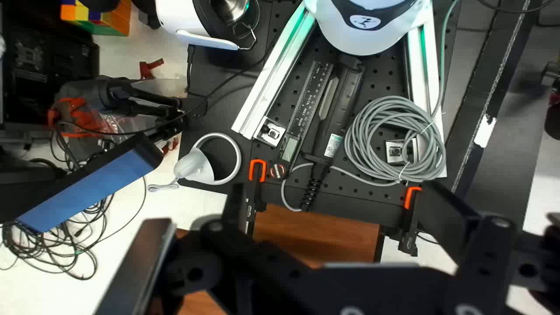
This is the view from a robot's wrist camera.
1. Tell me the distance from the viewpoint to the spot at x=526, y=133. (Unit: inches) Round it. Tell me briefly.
In this image, the depth of the spot at x=526, y=133 is roughly 20 inches.
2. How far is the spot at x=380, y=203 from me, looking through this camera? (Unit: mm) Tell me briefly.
From the lens, the spot at x=380, y=203 is about 559 millimetres away.
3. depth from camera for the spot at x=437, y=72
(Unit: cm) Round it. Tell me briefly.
Relative to the camera, the spot at x=437, y=72 sits at a depth of 53 centimetres.
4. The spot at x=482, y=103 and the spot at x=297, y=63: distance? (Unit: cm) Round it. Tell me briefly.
Straight-line distance, the spot at x=482, y=103 to the spot at x=297, y=63: 31 centimetres.
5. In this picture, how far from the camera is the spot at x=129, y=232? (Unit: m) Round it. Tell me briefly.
Measured from the camera, the spot at x=129, y=232 is 1.50 metres away.
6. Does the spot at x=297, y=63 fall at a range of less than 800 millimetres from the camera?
yes
